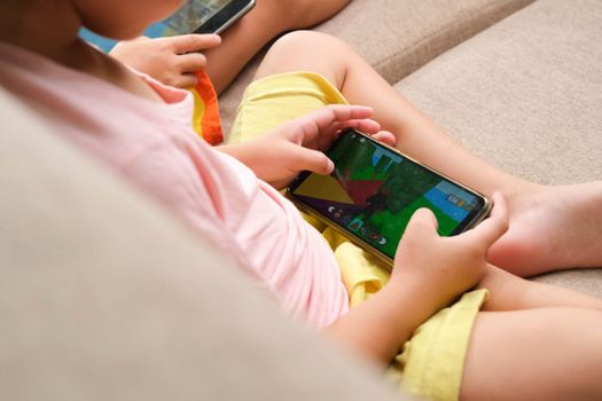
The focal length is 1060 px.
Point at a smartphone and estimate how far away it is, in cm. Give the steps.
Location: (383, 194)
Opposite edges: (294, 182), (489, 210)
Size in the image = √((489 - 294)² + (210 - 182)²) = 197 px
Physical size ≈ 14.8 cm
Distance = focal length × physical size / size in the image = 1060 × 14.8 / 197 = 79.6 cm
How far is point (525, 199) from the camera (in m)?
0.812
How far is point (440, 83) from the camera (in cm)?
98.3
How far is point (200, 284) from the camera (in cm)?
46.5
